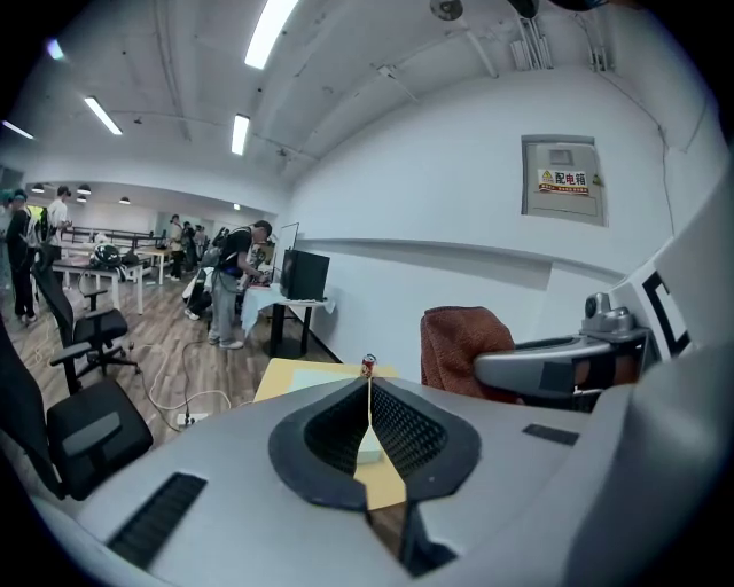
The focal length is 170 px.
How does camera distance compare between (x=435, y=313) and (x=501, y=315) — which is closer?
(x=435, y=313)

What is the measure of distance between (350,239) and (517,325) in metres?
1.64

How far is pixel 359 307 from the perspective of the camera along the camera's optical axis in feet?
5.88

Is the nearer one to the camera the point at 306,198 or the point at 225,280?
the point at 225,280

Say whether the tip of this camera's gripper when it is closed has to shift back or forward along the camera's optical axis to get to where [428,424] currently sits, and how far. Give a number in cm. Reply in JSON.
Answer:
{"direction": "back", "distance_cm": 4.8}

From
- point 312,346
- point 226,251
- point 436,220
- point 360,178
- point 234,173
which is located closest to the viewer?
point 436,220

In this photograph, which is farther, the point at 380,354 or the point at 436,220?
the point at 380,354

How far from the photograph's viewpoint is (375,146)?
5.374 ft

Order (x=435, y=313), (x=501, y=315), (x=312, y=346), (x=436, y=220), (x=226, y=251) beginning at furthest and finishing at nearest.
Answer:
(x=312, y=346) → (x=226, y=251) → (x=436, y=220) → (x=501, y=315) → (x=435, y=313)

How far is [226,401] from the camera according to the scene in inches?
39.37

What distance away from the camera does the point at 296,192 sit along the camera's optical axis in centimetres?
357.5

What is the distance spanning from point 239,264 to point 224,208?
410.6 centimetres

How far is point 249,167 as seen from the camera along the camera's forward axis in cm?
307.6

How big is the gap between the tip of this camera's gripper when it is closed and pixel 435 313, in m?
0.08

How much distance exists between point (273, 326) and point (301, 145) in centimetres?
315.5

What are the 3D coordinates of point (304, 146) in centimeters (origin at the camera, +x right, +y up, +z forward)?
(-110.3, 257.2, 239.0)

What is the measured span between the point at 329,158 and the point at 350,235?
1.90m

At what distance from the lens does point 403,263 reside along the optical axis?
1439mm

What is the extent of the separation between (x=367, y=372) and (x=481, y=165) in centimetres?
139.3

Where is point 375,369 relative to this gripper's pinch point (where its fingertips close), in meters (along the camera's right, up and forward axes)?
(0.032, -0.327, 0.698)

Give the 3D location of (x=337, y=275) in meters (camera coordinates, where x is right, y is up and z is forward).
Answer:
(-0.378, 0.216, 2.165)

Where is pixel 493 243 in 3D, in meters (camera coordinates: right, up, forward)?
(0.695, 0.271, 0.811)

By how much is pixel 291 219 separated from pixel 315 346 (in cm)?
278.9

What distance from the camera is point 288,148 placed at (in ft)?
7.91

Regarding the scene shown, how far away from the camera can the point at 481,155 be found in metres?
0.84

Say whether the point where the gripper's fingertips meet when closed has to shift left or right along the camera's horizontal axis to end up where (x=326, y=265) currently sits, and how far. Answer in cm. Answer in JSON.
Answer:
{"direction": "left", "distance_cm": 44.1}

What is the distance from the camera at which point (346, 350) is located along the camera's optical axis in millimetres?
1880
